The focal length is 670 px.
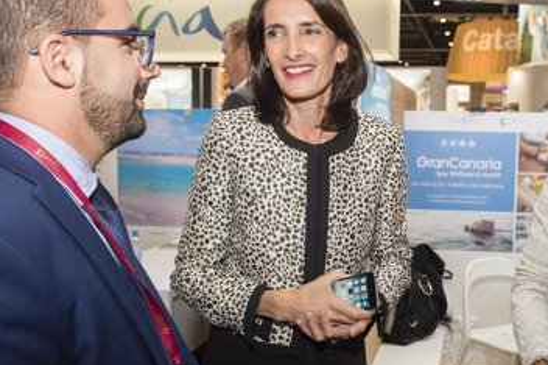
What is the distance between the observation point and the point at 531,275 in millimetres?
1925

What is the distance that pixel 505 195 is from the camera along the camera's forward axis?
4730mm

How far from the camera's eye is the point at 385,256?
1.83 metres

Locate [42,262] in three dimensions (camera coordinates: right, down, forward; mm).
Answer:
(-306, 109, 952)

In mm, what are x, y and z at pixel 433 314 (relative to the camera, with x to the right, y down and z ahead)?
(1031, 853, 4200)

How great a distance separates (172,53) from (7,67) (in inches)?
308

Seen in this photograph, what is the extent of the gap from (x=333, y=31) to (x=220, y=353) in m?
0.90

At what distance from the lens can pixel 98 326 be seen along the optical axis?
3.28 feet

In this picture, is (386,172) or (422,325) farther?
(422,325)

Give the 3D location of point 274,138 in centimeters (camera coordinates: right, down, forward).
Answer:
(1, -11, 172)

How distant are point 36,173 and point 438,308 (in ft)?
12.3

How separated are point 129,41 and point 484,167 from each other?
12.9 feet

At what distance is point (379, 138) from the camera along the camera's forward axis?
1.79 meters

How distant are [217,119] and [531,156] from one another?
11.5 ft

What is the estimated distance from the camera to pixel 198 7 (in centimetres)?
872

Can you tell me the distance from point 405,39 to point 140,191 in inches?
760

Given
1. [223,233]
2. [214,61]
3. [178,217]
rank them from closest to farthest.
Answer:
[223,233] → [178,217] → [214,61]

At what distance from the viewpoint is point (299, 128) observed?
1784 millimetres

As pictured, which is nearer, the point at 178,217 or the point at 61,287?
the point at 61,287

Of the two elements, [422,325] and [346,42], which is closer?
[346,42]

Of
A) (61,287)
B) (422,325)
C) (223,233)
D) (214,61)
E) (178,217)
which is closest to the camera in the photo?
(61,287)

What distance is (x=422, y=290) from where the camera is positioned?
14.2ft

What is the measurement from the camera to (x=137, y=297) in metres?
1.09
